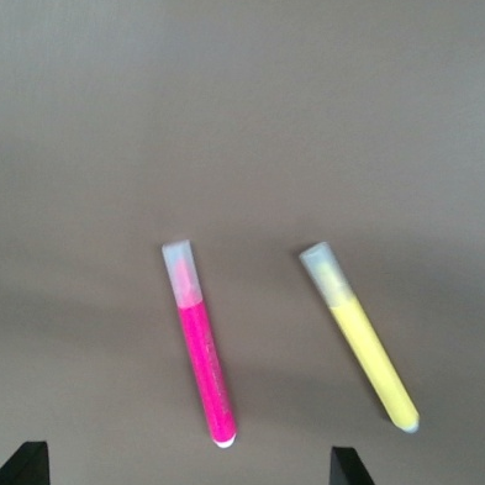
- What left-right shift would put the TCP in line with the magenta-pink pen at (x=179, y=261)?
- left: 1.3 cm
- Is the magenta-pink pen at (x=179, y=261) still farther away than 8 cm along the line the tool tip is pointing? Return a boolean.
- true
